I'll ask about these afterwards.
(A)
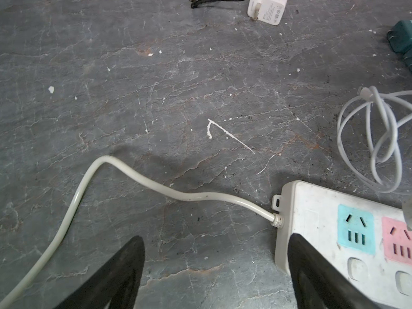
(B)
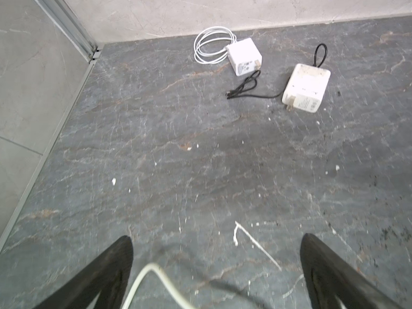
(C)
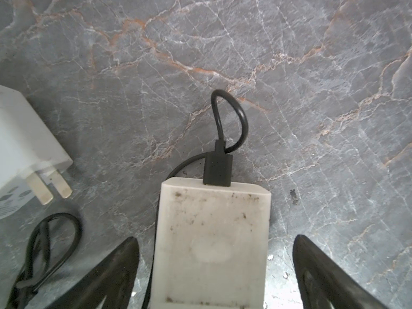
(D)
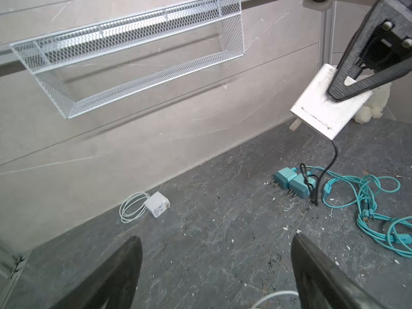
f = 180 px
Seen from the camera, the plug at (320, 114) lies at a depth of 177 millimeters.
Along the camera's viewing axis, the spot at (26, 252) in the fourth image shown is 560 millimeters out.
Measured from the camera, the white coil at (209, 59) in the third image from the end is 360 millimeters away.
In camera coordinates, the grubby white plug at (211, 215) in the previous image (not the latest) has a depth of 84 millimeters.
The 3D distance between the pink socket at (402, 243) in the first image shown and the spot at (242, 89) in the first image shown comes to 222 millimeters.
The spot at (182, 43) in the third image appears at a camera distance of 114 millimeters.
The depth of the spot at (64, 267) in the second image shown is 261 millimeters.
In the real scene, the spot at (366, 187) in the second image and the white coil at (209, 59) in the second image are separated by 331 millimeters, point to point.
